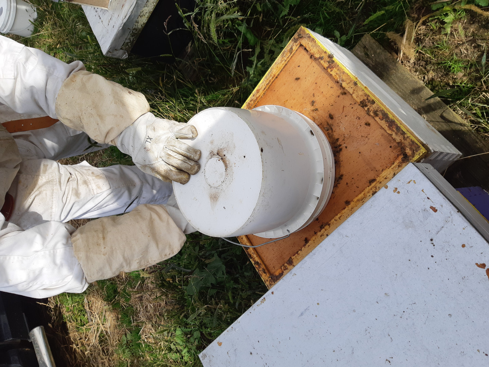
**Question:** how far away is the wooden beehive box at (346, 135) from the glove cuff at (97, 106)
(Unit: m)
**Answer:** 0.564 metres

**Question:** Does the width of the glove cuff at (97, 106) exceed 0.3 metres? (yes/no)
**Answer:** No

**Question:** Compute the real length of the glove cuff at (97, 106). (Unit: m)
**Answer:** Probably 0.216 metres.

